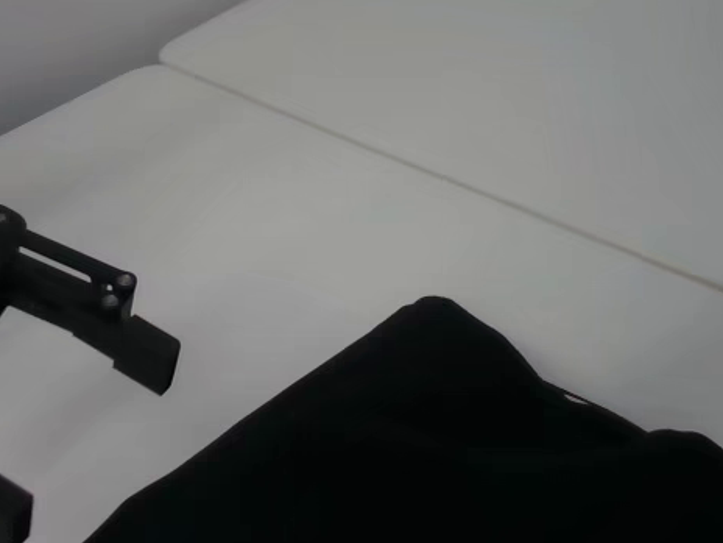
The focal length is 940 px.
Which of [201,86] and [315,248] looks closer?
[315,248]

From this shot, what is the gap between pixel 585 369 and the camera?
0.40 meters

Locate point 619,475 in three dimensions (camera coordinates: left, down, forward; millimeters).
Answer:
(-90, 71, 335)

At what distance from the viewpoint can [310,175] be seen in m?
0.58

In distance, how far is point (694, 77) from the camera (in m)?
0.56

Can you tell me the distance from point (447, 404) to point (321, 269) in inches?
5.58

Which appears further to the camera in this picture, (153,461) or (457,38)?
(457,38)

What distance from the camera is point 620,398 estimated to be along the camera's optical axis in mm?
387

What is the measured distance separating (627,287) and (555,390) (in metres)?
0.08

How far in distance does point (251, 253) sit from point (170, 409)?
11.6 cm

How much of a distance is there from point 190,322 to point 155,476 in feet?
0.33

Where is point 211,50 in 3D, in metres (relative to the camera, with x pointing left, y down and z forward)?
(0.122, -0.179, 0.762)

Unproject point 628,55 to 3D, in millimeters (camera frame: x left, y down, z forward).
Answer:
(-170, -137, 603)

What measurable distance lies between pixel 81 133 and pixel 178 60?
111mm

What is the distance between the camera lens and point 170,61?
0.76m

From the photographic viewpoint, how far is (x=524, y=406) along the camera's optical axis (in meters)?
0.38

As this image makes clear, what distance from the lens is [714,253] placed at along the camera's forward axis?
44.1 centimetres

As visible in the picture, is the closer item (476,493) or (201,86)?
(476,493)

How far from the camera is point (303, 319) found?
1.536 feet

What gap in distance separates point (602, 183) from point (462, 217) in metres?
0.08

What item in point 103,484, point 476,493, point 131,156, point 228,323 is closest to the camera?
point 476,493

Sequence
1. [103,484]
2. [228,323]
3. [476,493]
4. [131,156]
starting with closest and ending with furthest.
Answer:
[476,493] → [103,484] → [228,323] → [131,156]

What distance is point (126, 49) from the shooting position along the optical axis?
0.80 meters
